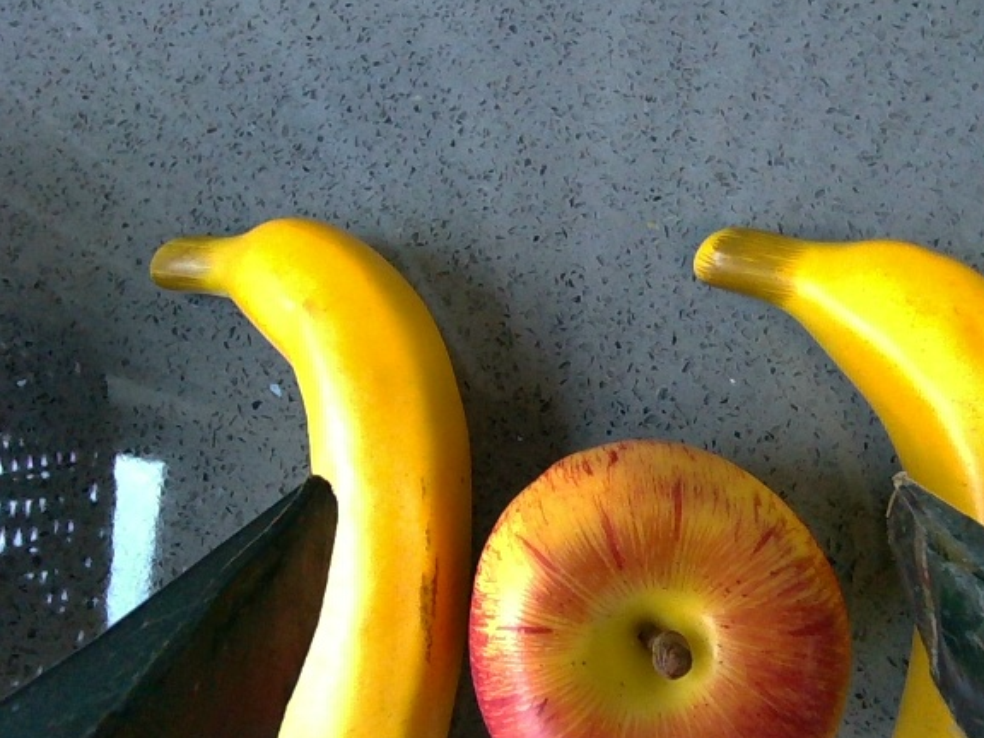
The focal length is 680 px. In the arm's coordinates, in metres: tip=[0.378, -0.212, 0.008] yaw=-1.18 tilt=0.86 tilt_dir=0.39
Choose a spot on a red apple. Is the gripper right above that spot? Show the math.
Red apple: pixel (660, 603)
Where the gripper would land: (592, 513)
Gap right in the image ≈ 0.012 m
Gap up in the image ≈ -0.016 m
Image right, in the arm's axes = (cos(yaw), sin(yaw)) = (cos(-1.18), sin(-1.18)) = (0.381, -0.925)
Image up, in the arm's axes = (-sin(yaw), cos(yaw)) = (0.925, 0.381)
Move = gap right * image right + gap up * image up = 0.012 * (0.381, -0.925) + (-0.016) * (0.925, 0.381) = (-0.010, -0.017) m
New position = tip + move = (0.378, -0.212) + (-0.010, -0.017) = (0.368, -0.229) m
Distance to move = sqrt((-0.010)^2 + (-0.017)^2) = 0.01972 m
Lined up (within 0.02 m)? 0.01972 < 0.02, so yes
